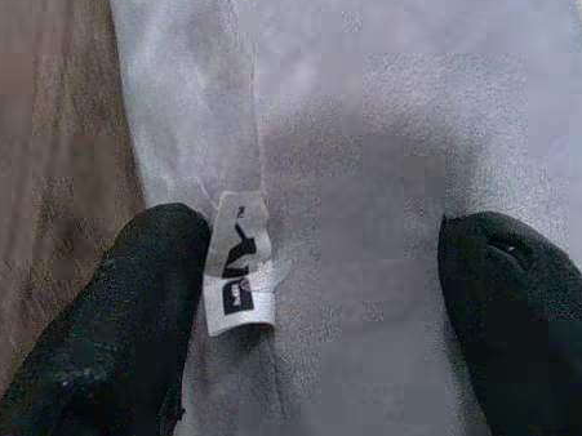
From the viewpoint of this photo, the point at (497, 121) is 4.3 inches away.
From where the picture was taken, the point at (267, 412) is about 3.9 inches away.
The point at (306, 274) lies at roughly 4.0 inches from the camera.
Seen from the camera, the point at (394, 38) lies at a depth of 4.5 inches.
